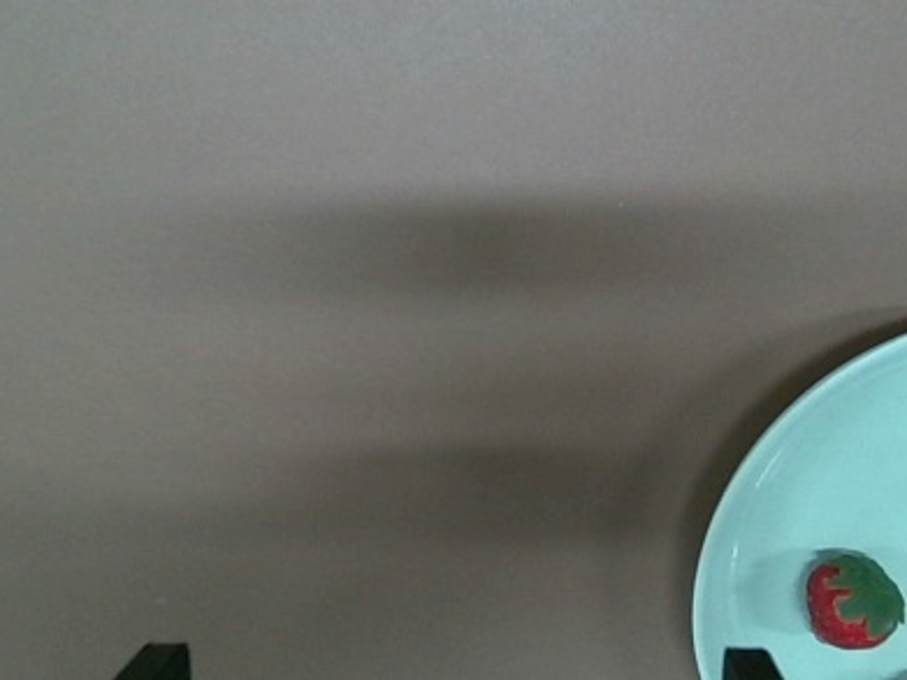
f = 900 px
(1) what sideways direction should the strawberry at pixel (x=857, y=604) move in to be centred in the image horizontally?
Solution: Left
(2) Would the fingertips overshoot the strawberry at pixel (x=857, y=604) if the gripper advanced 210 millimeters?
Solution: Yes
